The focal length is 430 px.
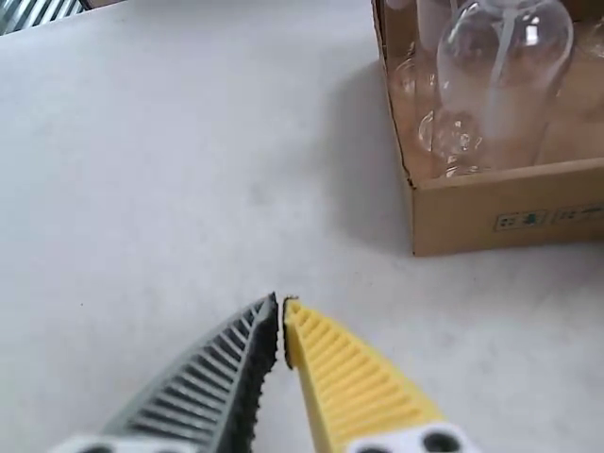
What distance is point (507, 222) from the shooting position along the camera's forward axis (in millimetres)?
180

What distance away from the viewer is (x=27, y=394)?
214mm

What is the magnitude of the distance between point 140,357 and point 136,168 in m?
0.13

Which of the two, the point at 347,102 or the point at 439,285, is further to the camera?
the point at 347,102

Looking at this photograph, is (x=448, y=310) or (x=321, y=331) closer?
(x=321, y=331)

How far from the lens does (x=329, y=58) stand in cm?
30.6

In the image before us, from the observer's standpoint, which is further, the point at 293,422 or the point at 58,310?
the point at 58,310

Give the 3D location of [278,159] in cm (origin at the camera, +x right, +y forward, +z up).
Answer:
(-1.6, 26.4, 4.1)

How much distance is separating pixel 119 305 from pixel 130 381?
44mm

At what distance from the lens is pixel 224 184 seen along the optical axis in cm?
26.3

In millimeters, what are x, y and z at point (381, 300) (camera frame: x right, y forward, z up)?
(36, 198, -35)

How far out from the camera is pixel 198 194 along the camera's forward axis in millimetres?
263

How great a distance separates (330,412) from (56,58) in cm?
43.4

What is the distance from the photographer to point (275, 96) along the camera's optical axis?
298 mm

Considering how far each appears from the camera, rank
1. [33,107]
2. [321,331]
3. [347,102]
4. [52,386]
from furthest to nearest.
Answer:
[33,107], [347,102], [52,386], [321,331]

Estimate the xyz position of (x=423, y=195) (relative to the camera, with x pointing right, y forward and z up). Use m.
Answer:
(0.047, 0.166, 0.012)

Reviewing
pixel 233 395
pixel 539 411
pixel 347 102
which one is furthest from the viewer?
pixel 347 102

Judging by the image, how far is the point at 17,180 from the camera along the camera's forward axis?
313 mm

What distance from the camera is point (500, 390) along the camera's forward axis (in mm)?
167

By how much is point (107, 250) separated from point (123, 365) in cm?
7.5

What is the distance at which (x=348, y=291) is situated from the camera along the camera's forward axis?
0.20 metres

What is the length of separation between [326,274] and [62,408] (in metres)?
0.14
